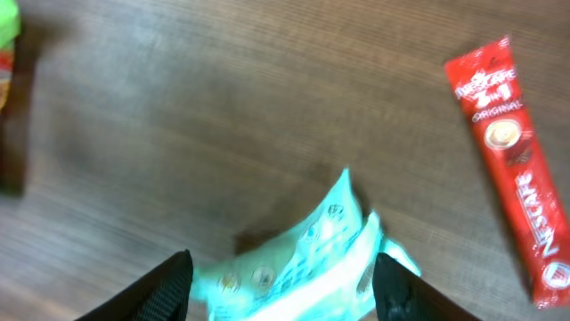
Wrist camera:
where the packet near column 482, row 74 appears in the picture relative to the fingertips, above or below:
above
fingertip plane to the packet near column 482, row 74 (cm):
11
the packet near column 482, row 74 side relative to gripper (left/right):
right
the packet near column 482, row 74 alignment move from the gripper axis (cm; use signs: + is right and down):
[12, -5]
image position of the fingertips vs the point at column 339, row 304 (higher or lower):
higher
